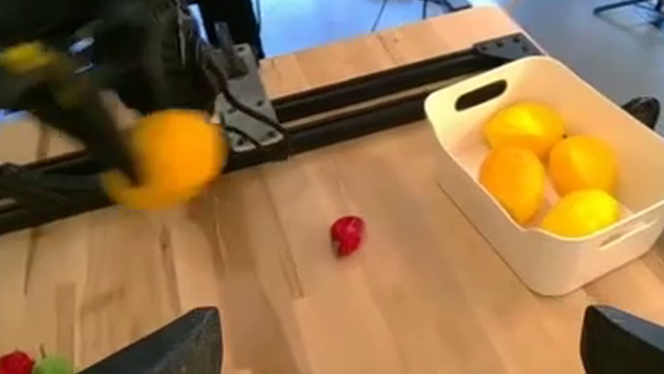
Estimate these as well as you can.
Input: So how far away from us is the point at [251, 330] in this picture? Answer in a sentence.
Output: In camera coordinates, the point at [251, 330] has a depth of 454 millimeters.
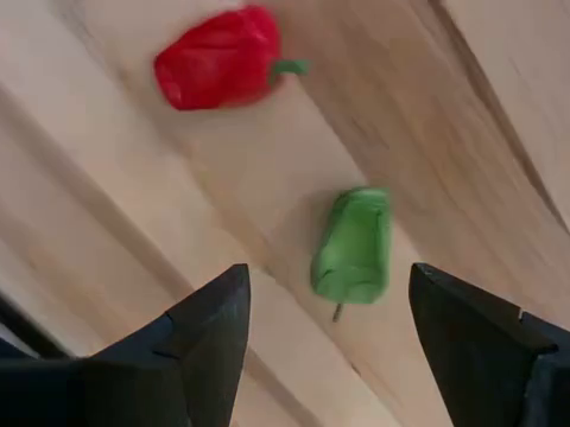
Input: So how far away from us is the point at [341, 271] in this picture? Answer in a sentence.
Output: In camera coordinates, the point at [341, 271] has a depth of 121 millimeters.
